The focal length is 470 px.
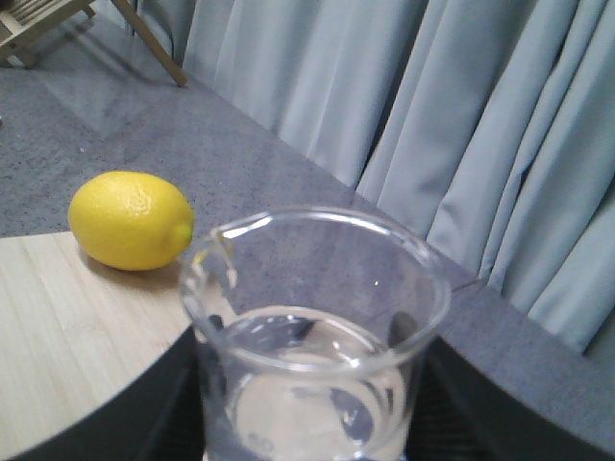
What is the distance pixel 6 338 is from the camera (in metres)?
0.251

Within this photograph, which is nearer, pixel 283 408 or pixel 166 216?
pixel 283 408

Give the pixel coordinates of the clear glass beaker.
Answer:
[317, 327]

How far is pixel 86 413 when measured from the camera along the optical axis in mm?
231

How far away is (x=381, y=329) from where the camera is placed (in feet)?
0.358

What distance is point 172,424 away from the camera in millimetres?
77

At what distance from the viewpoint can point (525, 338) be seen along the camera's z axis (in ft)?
1.499

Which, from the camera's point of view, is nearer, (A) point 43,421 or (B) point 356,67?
(A) point 43,421

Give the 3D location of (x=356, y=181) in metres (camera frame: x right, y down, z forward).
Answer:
(0.065, -0.054, 0.661)

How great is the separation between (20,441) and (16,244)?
152 millimetres

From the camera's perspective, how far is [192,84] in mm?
852

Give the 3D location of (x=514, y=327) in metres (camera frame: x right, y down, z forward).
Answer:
(0.201, 0.106, 0.467)

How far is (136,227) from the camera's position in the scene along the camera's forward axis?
0.291m

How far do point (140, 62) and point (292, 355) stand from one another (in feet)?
2.891

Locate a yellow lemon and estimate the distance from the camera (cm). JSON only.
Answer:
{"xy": [130, 218], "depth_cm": 29.2}

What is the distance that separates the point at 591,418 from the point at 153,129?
0.567m

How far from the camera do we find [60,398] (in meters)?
0.233

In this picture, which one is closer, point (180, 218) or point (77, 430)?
point (77, 430)

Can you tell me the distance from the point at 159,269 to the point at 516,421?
0.992ft
